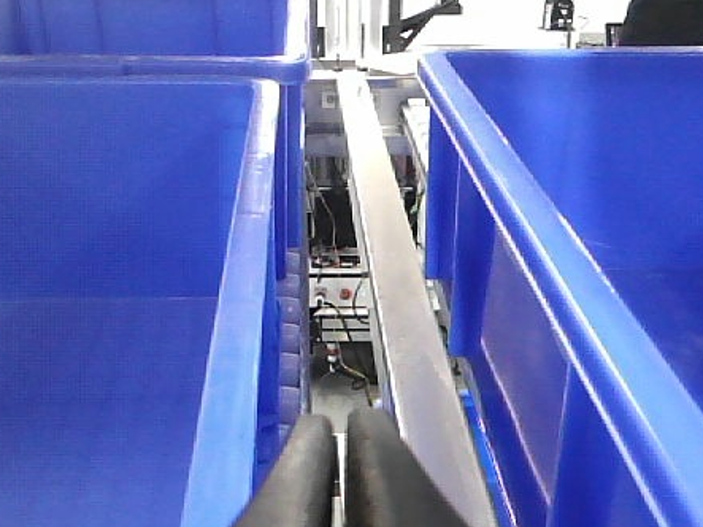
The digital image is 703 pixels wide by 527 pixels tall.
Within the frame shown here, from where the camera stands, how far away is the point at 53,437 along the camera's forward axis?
16.84 inches

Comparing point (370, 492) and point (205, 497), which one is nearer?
point (370, 492)

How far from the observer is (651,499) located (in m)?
0.187

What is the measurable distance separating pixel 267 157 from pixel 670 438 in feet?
0.806

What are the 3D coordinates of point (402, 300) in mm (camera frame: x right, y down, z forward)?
(27, 20, 418)

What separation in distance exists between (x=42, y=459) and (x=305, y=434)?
351mm

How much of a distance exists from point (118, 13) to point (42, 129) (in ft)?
1.434

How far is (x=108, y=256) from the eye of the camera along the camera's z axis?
1.752 ft

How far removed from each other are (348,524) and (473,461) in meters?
0.230

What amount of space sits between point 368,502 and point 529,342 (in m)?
0.287

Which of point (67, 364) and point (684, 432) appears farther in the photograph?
point (67, 364)

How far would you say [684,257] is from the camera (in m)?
0.606

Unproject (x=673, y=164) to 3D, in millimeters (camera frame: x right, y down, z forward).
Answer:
(232, -71, 571)

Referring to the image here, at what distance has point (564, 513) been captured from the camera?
27.1 cm

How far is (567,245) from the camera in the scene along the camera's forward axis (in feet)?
0.920

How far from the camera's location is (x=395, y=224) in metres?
0.482

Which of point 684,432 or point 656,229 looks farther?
point 656,229

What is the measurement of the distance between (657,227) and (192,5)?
560 mm

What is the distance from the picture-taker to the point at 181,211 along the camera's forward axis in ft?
1.707

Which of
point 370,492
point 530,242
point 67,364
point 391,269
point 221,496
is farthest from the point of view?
point 67,364

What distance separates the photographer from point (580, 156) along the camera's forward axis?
1.849 ft

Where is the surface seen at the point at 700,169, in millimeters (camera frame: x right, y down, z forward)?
(252, -68, 574)

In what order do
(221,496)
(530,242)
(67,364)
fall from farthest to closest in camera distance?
1. (67,364)
2. (530,242)
3. (221,496)
